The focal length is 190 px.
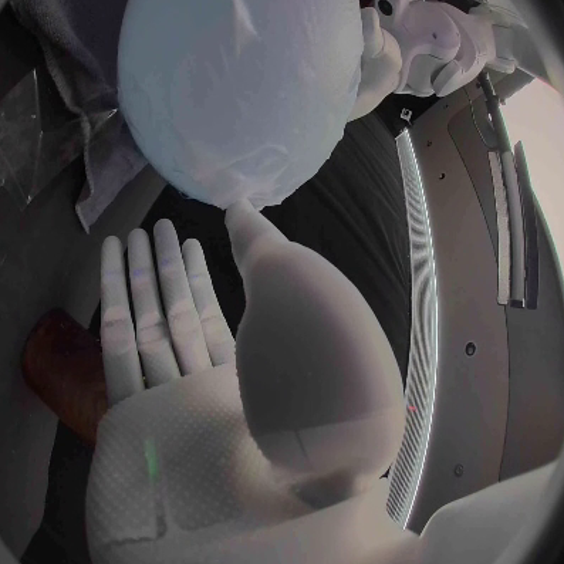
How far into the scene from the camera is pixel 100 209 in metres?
0.136

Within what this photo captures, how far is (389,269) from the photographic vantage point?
45.18 inches

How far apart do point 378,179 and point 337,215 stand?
0.740 metres

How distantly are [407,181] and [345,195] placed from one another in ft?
3.985

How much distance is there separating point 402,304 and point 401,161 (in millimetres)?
1530

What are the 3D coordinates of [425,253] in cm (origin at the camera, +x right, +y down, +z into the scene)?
(114.8, -16.8, 130.6)

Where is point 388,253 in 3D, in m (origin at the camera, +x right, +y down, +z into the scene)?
(0.712, -0.144, 1.178)

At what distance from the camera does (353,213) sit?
1065 mm

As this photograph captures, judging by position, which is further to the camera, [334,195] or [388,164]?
[388,164]

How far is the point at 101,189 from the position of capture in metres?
0.126

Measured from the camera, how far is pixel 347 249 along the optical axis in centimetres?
96.3

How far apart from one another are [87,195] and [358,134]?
6.155 feet

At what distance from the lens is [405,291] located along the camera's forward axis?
1205 millimetres

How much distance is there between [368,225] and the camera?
112.6 centimetres

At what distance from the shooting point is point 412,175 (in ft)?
5.523

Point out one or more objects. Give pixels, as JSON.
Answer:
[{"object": "balloon", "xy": [237, 54]}]

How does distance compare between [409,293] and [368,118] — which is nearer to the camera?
[409,293]

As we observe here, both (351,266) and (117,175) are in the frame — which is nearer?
(117,175)
